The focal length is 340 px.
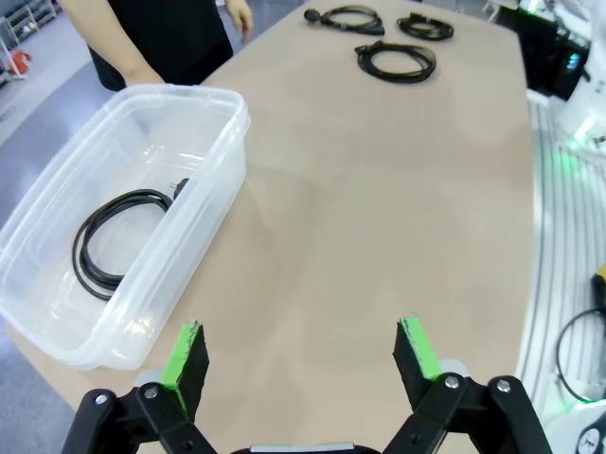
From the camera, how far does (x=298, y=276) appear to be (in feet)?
1.21

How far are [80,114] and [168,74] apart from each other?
81.99 inches

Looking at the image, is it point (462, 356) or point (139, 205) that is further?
point (139, 205)

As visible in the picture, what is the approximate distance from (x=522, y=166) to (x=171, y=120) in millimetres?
517

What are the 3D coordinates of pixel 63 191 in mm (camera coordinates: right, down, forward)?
(-294, -52, 352)

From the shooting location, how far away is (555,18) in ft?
3.83

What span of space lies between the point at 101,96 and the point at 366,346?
2.80 metres

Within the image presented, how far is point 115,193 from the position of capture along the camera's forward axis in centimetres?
43.1

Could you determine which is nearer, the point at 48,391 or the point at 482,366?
the point at 482,366

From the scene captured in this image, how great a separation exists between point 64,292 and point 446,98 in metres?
0.66

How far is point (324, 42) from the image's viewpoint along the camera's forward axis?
661 mm

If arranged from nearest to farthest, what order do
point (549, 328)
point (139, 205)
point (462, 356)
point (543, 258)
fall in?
1. point (462, 356)
2. point (139, 205)
3. point (549, 328)
4. point (543, 258)

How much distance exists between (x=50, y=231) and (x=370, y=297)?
388mm

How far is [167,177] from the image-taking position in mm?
447

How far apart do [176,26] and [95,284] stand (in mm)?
611

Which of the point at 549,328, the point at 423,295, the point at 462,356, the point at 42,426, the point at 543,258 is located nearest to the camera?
the point at 462,356

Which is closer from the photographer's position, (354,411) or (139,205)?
(354,411)

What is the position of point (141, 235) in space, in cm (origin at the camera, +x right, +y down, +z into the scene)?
(-19.9, 0.2, 39.5)

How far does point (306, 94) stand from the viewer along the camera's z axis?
550 mm

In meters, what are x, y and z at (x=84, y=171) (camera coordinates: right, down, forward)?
(-0.280, -0.079, 0.377)

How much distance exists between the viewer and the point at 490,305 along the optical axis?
336mm

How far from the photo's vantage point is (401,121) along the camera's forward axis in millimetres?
503

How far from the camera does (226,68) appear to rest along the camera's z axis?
618mm
